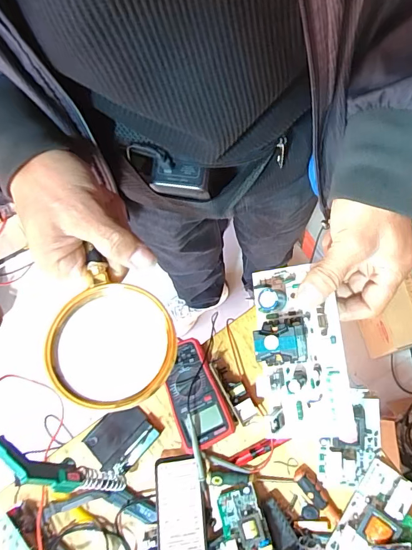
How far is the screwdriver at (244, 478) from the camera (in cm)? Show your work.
Opposite edges: (207, 478), (293, 478)
Real size across the line of sight ≈ 14.5 cm
Size in pixels = 293 − 207 = 86 px
Focal length ≈ 390 px
Distance = focal length × real size / size in pixels = 390 × 14.5 / 86 = 65.8 cm
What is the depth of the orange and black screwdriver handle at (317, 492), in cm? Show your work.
Opposite edges: (297, 467), (337, 523)
Real size across the line of sight ≈ 11.3 cm
Size in pixels = √((337 − 297)² + (523 − 467)²) = 69 px
Distance = focal length × real size / size in pixels = 390 × 11.3 / 69 = 63.9 cm
